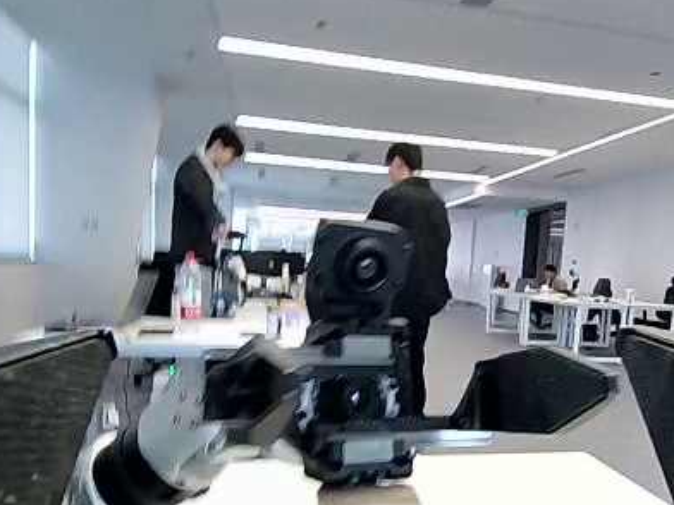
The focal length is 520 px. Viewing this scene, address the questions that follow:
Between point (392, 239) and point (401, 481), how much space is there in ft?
0.346

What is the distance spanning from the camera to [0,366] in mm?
69

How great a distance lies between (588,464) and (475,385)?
759 millimetres

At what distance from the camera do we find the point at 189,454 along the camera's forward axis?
272 millimetres

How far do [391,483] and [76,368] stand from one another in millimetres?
161

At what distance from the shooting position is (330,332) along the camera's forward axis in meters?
0.226

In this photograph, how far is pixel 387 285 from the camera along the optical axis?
0.756 ft

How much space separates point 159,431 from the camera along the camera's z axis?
278mm

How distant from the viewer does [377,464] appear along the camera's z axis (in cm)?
20.6

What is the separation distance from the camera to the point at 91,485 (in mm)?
278

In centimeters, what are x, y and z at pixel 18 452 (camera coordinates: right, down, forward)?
(-4.3, 2.7, 6.9)

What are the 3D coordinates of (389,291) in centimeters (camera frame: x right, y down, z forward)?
(2.4, 1.7, 23.0)

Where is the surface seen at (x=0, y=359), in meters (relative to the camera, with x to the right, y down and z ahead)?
(-0.044, 0.014, 0.069)

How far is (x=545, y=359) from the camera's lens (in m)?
0.189

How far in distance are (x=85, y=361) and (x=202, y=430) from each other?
0.198 meters

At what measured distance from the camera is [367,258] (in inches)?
9.20

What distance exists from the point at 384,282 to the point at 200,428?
0.419 ft
